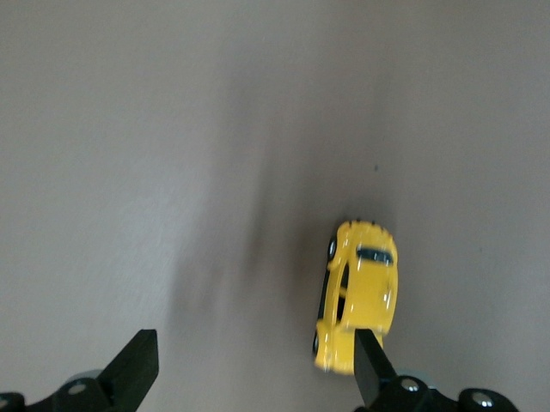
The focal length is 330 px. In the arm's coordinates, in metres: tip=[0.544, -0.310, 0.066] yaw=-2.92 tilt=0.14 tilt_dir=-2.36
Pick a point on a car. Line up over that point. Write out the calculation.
Car: at (363, 293)
Spot straight below the gripper: (250, 295)
Gap right in the picture: about 0.070 m
Gap up in the picture: about 0.007 m
Picture right, in the arm's axes = (cos(yaw), sin(yaw)) = (cos(-2.92), sin(-2.92)) = (-0.976, -0.220)
Picture up, in the arm's axes = (-sin(yaw), cos(yaw)) = (0.220, -0.976)
Move = gap right * picture right + gap up * picture up = 0.070 * (-0.976, -0.220) + 0.007 * (0.220, -0.976) = (-0.067, -0.022) m
Goal = tip + move = (0.544, -0.310) + (-0.067, -0.022) = (0.477, -0.332) m
Distance to move = sqrt((-0.067)^2 + (-0.022)^2) = 0.071 m
Lined up before moving (within 0.02 m)? 0.071 >= 0.02, so no
